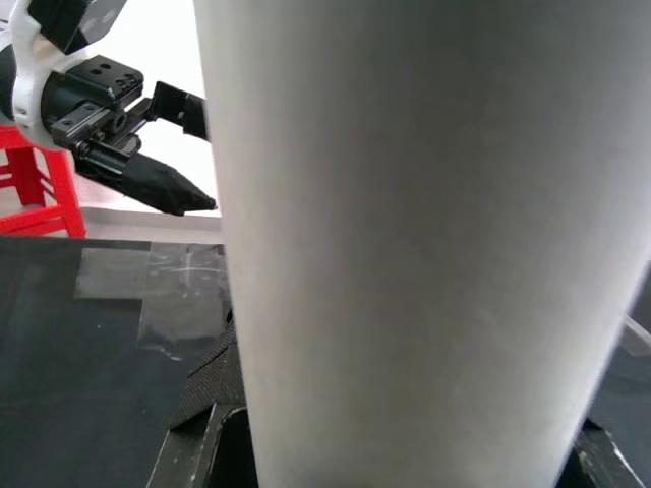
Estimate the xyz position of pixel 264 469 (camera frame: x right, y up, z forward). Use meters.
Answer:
(-0.009, -0.035, 0.063)

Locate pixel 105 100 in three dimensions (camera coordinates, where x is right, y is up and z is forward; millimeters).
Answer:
(-131, 82, 246)

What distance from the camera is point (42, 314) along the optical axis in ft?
0.908

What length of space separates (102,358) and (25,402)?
0.044 m

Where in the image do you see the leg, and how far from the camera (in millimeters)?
(418, 234), 42 millimeters

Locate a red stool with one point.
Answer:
(36, 182)

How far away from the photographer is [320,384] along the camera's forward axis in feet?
0.175

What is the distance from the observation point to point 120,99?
0.251 metres

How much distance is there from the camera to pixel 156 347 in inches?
11.23

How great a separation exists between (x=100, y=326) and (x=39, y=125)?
0.135 meters

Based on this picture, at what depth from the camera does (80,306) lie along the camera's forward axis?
28.9 centimetres

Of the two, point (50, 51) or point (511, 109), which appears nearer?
point (511, 109)

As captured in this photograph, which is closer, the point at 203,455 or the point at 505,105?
the point at 505,105

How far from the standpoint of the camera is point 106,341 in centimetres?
27.7

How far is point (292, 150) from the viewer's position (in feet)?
0.141

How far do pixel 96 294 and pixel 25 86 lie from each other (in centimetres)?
14.4

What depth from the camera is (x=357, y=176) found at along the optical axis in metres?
0.041

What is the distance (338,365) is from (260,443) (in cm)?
2.1

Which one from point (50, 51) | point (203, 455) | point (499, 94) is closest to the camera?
point (499, 94)
